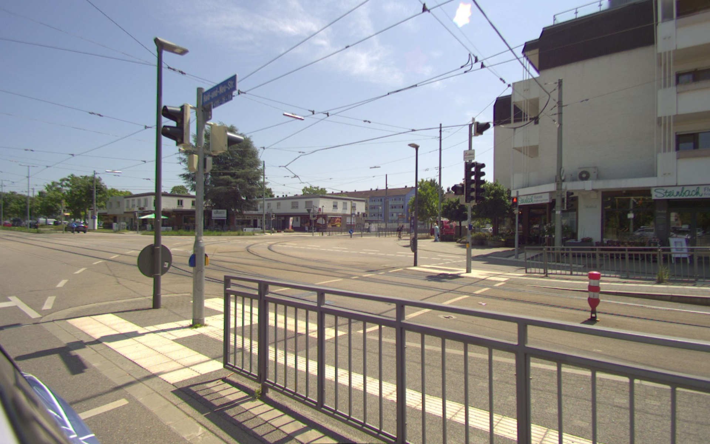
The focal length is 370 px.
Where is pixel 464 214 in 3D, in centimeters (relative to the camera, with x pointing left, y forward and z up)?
(-1099, 3523, 61)

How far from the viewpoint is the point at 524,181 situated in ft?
73.1

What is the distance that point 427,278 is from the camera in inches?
414

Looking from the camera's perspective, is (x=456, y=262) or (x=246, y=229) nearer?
(x=456, y=262)

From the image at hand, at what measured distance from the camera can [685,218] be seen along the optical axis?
2028 centimetres

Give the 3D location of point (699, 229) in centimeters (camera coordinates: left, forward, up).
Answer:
(-1559, 1643, -39)

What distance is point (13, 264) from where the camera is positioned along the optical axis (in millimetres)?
12323

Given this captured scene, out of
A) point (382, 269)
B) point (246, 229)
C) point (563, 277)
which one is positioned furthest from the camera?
point (246, 229)

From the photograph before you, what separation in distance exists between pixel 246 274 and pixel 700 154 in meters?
18.5

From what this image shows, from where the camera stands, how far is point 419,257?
17.8 meters

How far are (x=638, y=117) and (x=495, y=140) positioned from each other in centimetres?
1442

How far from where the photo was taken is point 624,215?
1823 centimetres

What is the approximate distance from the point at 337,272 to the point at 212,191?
55144mm

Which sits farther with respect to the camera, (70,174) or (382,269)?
(70,174)

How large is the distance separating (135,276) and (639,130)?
22086mm

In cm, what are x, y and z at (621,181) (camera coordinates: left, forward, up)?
(-1245, 1686, 174)

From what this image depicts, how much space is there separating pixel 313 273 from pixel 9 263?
1050 cm

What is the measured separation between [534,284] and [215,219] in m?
62.3

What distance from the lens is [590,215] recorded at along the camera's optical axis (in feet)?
62.5

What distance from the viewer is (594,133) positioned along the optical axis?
19051 millimetres

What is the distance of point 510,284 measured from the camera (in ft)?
31.6

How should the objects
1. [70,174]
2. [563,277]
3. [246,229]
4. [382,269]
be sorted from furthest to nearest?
[70,174] → [246,229] → [382,269] → [563,277]
